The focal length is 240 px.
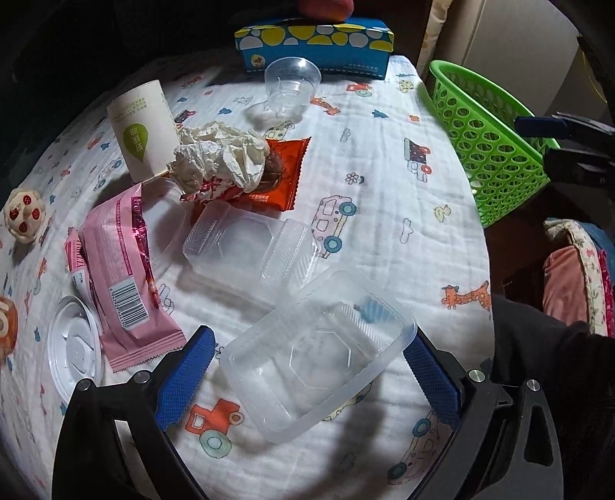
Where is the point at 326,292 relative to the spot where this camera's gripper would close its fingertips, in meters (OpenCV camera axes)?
(0.013, -0.016, 0.017)

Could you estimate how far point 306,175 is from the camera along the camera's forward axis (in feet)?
0.61

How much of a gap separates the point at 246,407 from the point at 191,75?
20.29 inches

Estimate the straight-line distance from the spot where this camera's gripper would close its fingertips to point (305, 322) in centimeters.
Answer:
1.0

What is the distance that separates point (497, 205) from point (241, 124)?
0.37m

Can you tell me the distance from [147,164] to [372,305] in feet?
0.67

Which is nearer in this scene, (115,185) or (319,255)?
(319,255)

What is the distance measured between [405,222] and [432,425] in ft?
0.47

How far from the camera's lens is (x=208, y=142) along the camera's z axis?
124 mm

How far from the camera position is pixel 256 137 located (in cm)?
13.8

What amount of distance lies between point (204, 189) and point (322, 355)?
11.9 centimetres

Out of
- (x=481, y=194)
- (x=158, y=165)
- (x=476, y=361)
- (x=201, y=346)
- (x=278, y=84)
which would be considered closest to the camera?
(x=201, y=346)

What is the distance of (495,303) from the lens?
0.785ft

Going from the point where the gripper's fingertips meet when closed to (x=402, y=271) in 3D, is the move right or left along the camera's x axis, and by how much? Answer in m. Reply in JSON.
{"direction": "right", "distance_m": 0.064}

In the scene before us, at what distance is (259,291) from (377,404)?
10.0 centimetres

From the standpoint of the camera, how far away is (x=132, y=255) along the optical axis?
0.409 feet

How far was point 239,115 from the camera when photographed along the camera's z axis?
23.0 centimetres

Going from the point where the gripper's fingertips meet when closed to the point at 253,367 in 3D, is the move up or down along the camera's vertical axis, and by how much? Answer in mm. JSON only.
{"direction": "down", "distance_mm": 28}

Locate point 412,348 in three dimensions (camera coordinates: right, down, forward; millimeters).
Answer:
(51, 42, 101)

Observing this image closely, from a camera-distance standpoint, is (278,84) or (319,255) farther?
(278,84)

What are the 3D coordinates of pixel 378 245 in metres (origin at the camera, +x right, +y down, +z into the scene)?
(0.050, -0.011, 0.159)

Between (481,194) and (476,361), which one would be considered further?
(481,194)

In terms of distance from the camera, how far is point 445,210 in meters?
0.17

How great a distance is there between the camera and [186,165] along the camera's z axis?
12.0cm

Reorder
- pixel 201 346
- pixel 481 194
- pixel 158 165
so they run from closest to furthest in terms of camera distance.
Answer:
pixel 201 346
pixel 158 165
pixel 481 194

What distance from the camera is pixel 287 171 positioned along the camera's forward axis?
0.520 ft

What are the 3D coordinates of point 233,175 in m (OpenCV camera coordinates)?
(-0.041, -0.048, 0.122)
